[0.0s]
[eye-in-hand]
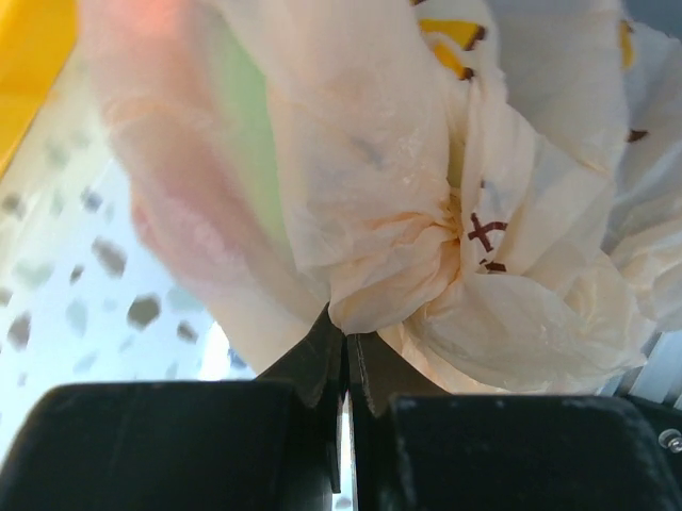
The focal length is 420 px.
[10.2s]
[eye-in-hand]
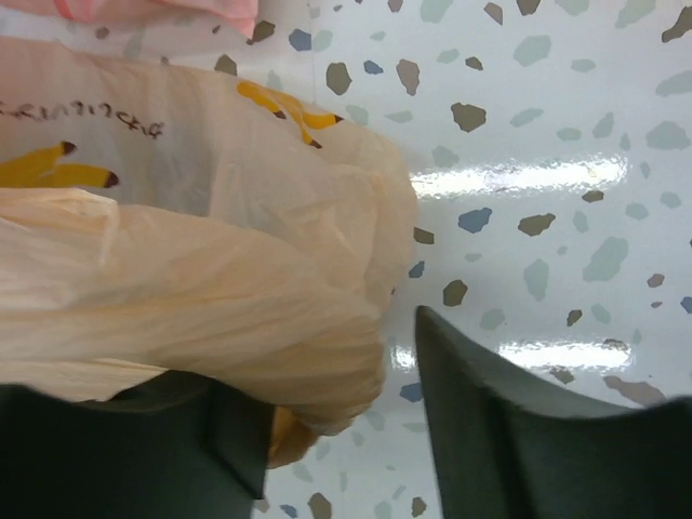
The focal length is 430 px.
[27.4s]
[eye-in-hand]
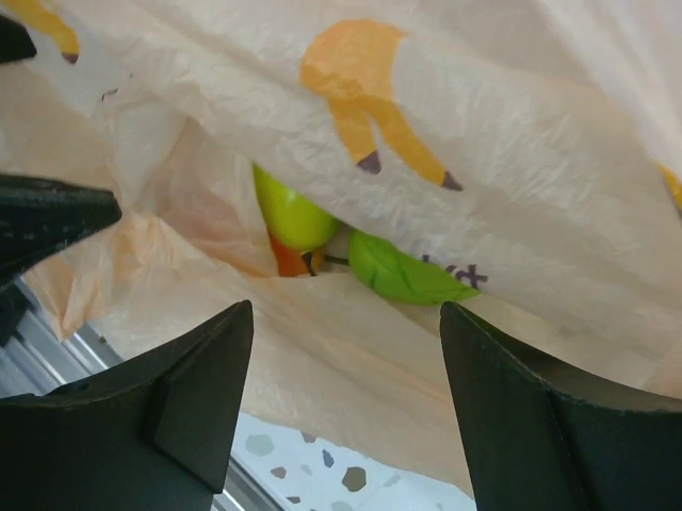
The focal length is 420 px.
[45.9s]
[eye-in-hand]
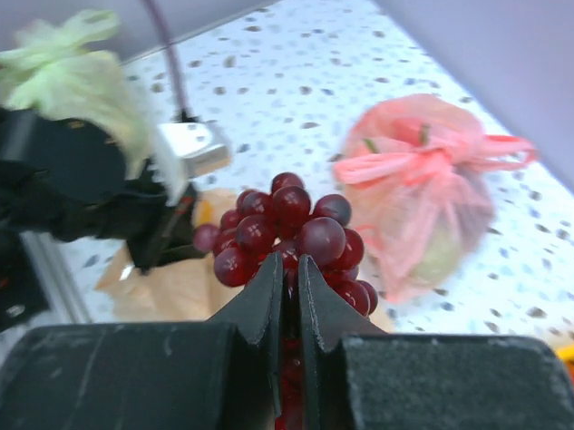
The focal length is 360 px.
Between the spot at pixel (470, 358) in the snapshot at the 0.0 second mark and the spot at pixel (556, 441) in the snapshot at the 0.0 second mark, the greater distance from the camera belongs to the spot at pixel (470, 358) in the snapshot at the 0.0 second mark.
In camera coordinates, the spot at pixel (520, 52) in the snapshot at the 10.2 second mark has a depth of 22.4 cm.
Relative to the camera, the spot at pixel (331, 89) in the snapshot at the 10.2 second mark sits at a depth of 24.5 cm.
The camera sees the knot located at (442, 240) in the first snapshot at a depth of 12.6 cm.
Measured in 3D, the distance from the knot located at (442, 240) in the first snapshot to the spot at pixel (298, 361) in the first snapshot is 5.9 cm.
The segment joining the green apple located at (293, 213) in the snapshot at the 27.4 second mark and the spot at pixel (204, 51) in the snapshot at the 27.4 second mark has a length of 8.1 cm.
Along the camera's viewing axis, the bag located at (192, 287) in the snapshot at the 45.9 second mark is 40.4 cm out.
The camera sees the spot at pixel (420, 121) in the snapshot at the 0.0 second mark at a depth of 12.0 cm.
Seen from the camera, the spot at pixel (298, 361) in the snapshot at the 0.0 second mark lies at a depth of 9.1 cm.
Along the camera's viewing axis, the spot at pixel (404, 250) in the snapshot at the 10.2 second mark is 22.8 cm out.
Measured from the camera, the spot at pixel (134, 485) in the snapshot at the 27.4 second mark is 7.0 cm away.
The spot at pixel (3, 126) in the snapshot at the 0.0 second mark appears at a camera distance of 18.7 cm.
